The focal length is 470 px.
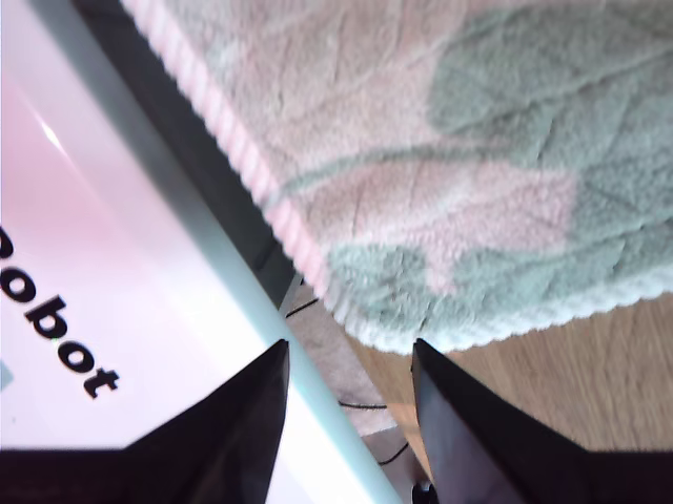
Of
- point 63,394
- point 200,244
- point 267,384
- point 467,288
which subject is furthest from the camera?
point 63,394

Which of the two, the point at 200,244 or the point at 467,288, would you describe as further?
the point at 200,244

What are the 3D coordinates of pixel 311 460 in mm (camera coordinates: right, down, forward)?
(-13, 85, 196)

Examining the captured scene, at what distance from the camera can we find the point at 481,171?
13.2 centimetres

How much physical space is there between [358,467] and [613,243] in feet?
0.438

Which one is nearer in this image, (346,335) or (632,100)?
(632,100)

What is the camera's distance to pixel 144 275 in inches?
6.72

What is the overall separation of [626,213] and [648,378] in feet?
0.182

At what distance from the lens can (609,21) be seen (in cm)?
11.2

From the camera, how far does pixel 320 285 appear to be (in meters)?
0.158

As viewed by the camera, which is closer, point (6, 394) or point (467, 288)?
point (467, 288)

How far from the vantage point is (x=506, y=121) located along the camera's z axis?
0.126 m

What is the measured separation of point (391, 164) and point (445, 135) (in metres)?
0.017

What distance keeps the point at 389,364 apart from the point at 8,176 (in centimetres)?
14.5

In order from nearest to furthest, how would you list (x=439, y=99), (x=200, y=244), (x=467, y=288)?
(x=439, y=99), (x=467, y=288), (x=200, y=244)

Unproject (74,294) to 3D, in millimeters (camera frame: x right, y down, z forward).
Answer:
(-100, 15, 177)

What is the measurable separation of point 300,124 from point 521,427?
97 millimetres

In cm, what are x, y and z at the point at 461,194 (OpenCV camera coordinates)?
(3.3, -1.7, 13.5)

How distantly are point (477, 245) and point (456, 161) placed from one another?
0.086ft

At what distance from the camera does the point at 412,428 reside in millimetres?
174

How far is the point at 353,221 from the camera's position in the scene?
146 millimetres

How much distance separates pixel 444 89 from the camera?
0.126 meters

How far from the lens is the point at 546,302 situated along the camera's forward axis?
144mm
